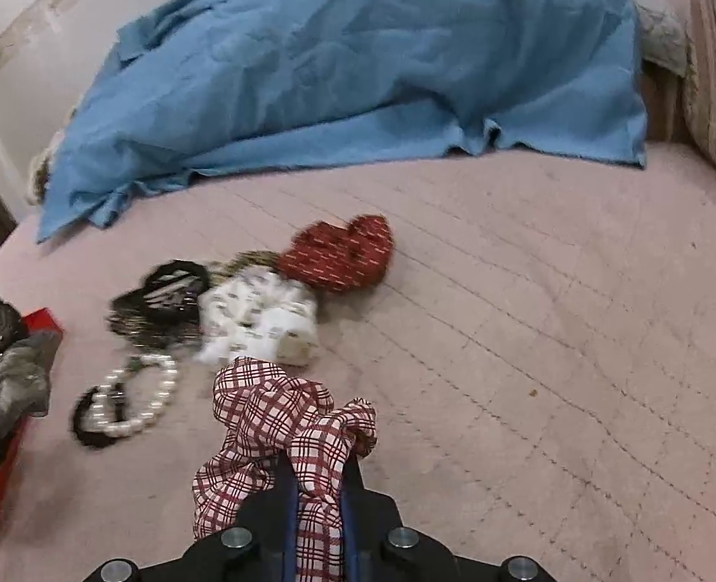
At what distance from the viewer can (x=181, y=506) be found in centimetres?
17.0

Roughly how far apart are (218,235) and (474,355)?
28.3 cm

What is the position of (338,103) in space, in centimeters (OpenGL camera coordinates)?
(-1.9, 24.8, -47.1)

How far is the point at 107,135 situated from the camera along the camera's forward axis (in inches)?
19.65

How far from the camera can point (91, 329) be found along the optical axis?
12.07 inches

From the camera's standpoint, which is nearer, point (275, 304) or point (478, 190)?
point (275, 304)

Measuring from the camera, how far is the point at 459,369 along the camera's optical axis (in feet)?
0.713

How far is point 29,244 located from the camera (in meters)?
0.549

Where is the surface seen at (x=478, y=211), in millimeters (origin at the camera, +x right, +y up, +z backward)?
(109, 74, -338)

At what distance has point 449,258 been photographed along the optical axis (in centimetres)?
29.3

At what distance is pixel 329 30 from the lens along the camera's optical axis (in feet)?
1.360

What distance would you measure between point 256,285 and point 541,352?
18.7 centimetres

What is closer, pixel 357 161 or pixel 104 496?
pixel 104 496

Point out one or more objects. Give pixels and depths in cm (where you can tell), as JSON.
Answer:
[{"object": "white dotted scrunchie", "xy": [262, 322], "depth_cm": 22.5}, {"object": "pearl bracelet", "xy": [141, 398]}, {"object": "red scrunchie", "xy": [338, 255], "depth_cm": 25.7}, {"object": "red-and-white plaid scrunchie", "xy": [281, 410], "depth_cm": 11.6}, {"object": "blue cloth", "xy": [351, 61], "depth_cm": 43.5}]

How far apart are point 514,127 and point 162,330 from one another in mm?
475

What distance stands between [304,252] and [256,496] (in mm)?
198

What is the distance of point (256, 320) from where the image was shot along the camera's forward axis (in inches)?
9.25

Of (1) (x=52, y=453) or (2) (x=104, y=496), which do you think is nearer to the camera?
(2) (x=104, y=496)
